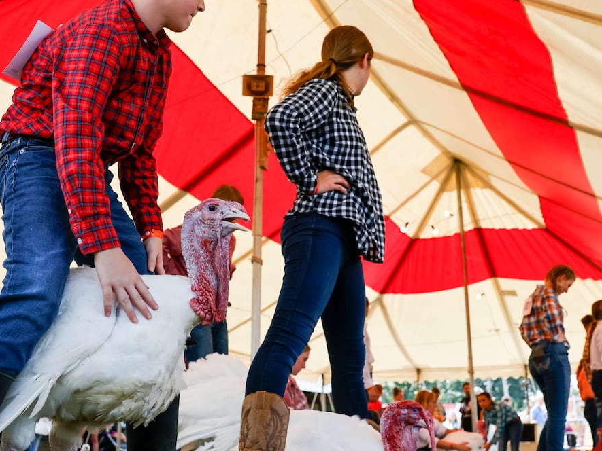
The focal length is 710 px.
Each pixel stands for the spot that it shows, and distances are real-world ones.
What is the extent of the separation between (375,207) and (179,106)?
374 cm

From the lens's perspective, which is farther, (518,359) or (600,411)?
(518,359)

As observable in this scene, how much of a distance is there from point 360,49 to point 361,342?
112 centimetres

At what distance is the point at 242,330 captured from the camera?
9.26 m

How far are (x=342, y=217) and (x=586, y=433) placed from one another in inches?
1289

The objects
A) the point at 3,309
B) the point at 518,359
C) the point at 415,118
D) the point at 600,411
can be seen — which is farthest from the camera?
the point at 518,359

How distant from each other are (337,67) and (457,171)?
6.06 m

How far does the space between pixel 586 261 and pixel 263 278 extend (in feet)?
13.2

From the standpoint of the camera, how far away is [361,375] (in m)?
2.70

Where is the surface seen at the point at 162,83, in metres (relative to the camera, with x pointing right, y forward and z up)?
(-0.39, 2.03, 0.40)

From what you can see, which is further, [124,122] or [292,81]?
[292,81]

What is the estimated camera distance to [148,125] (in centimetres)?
205

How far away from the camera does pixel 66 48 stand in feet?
6.00

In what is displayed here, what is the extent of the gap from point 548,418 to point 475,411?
4357 mm

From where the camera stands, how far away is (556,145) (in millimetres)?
5467

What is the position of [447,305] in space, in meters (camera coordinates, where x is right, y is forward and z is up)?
(2.10, 10.02, -1.16)

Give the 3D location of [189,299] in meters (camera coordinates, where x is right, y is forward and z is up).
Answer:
(-0.28, 1.80, -0.19)

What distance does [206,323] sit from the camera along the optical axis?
1861 millimetres

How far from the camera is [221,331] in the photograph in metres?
4.30

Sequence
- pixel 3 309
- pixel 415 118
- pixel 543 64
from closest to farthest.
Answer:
pixel 3 309 → pixel 543 64 → pixel 415 118

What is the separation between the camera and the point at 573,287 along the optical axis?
9255 millimetres

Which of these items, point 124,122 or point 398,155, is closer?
point 124,122

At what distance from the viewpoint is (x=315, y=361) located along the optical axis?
35.4ft
